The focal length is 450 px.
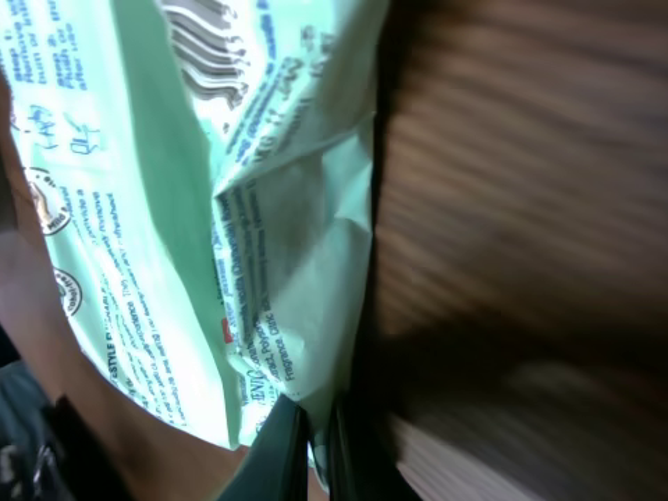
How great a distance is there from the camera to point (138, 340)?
3.79 inches

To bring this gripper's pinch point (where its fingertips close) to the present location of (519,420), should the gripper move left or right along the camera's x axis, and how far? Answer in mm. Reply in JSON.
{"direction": "right", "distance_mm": 35}

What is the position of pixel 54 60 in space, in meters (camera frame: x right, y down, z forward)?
(-0.048, -0.033, 0.075)

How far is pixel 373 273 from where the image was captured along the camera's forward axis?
0.087 meters

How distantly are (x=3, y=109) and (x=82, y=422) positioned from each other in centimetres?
22.4

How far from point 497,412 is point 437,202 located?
38mm

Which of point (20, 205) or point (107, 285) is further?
point (20, 205)

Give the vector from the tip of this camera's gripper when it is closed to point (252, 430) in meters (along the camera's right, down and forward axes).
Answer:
(-0.014, 0.005, 0.002)

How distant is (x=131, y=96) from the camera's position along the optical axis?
0.073m

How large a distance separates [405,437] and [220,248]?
5.7 cm

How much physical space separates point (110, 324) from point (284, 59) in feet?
0.232

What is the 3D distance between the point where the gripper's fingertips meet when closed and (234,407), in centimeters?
1.8

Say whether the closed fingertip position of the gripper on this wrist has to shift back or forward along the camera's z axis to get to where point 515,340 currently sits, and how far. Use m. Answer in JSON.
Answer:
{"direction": "back", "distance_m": 0.022}

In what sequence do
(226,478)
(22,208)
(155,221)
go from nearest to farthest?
(155,221)
(226,478)
(22,208)

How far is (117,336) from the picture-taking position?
0.099 m

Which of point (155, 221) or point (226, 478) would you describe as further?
point (226, 478)

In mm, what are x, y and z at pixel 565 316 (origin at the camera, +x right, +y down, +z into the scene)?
(33, 10, 66)

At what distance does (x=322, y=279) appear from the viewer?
0.080 meters

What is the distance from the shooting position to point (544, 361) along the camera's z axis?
0.231 feet

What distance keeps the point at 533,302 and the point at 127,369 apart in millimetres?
87

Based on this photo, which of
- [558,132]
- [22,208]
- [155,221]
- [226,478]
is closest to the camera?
[558,132]

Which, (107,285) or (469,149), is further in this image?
(107,285)

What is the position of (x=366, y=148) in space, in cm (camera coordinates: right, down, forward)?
(0.5, -1.6, 7.2)

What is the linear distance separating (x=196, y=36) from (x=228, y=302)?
0.045 m

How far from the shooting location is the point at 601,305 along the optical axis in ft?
0.205

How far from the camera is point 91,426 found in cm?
30.3

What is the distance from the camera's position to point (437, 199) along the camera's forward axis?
7.3 centimetres
